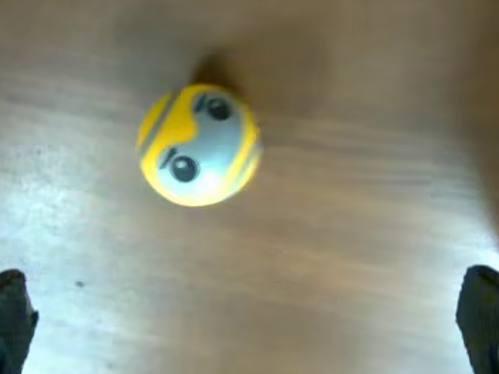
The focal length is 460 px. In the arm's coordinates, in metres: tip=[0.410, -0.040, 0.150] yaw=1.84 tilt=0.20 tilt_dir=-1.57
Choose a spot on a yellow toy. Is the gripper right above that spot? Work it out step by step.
Yellow toy: pixel (199, 142)
Where the gripper would land: (307, 75)
Gap right in the picture ≈ -0.044 m
Gap up in the picture ≈ -0.022 m
Picture right, in the arm's axes = (cos(yaw), sin(yaw)) = (cos(1.84), sin(1.84)) = (-0.266, 0.964)
Picture up, in the arm's axes = (-sin(yaw), cos(yaw)) = (-0.964, -0.266)
Move = gap right × picture right + gap up × picture up = -0.044 × (-0.266, 0.964) + (-0.022) × (-0.964, -0.266) = (0.033, -0.037) m
Goal = tip + move = (0.410, -0.040) + (0.033, -0.037) = (0.443, -0.077) m
Distance to move = √(0.033² + (-0.037)²) = 0.050 m
Lined up (within 0.02 m)? 0.050 ≥ 0.02, so no
